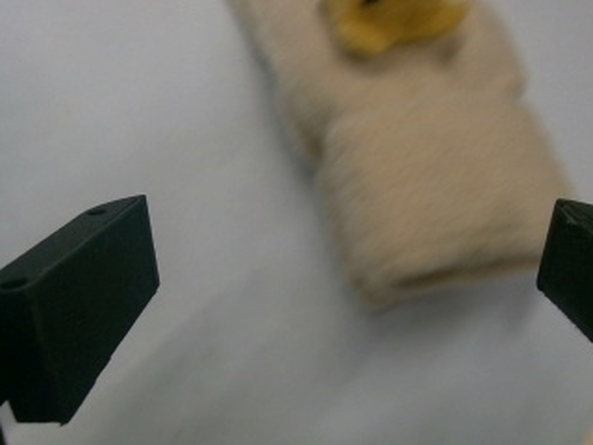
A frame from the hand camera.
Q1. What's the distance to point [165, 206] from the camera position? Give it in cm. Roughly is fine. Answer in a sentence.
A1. Point [165, 206] appears at a camera distance of 15 centimetres.

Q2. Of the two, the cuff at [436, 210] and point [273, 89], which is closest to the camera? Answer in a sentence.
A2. Between the cuff at [436, 210] and point [273, 89], the one that comes first in depth is the cuff at [436, 210].

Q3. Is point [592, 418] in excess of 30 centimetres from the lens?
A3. no

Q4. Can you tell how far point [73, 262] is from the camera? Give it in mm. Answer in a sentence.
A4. In this image, the depth of point [73, 262] is roughly 64 millimetres.

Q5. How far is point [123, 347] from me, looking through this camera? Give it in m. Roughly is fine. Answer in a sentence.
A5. In camera coordinates, point [123, 347] has a depth of 0.13 metres.

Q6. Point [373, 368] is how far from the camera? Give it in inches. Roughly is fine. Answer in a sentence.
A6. The camera sees point [373, 368] at a depth of 5 inches.

